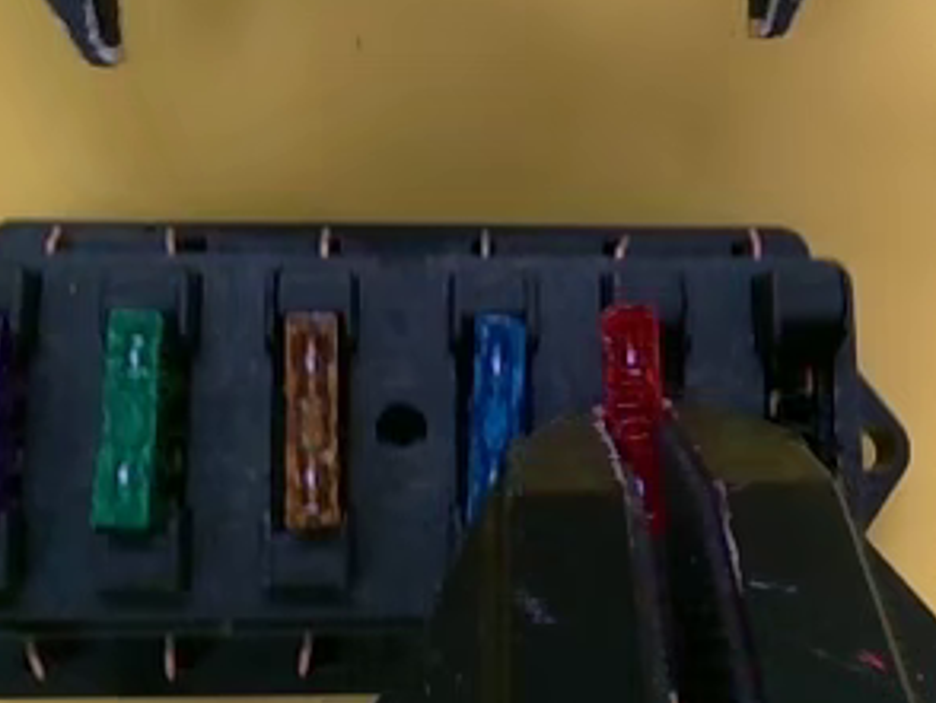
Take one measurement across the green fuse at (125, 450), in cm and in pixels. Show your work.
Real size: about 1.9 cm
Edge pixels: (121, 529), (134, 310)
Apparent size = sqrt((134 - 121)^2 + (529 - 310)^2) = 219 px
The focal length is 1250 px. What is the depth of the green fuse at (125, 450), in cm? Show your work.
Distance from the camera = focal length * real size / apparent size = 1250 * 1.9 / 219 = 10.8 cm
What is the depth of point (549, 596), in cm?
6.7
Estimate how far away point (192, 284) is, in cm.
11.5
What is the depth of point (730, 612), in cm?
6.8
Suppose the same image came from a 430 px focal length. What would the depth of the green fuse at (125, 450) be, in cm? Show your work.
Distance from the camera = focal length * real size / apparent size = 430 * 1.9 / 219 = 3.7 cm
